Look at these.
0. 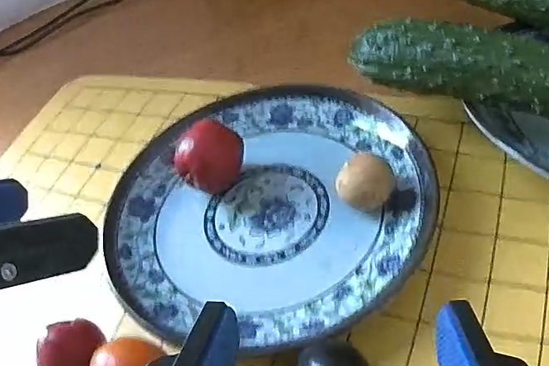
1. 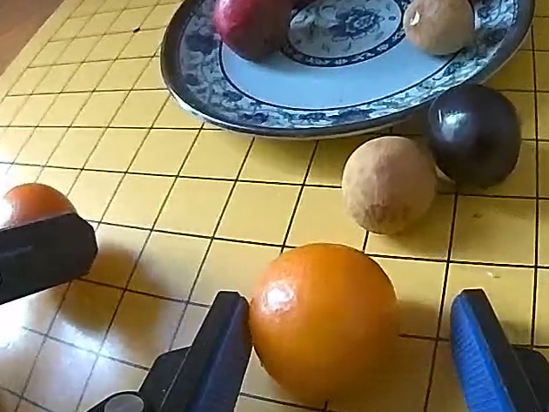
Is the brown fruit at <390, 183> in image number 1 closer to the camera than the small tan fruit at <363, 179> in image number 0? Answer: Yes
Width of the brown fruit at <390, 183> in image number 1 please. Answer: 25 millimetres
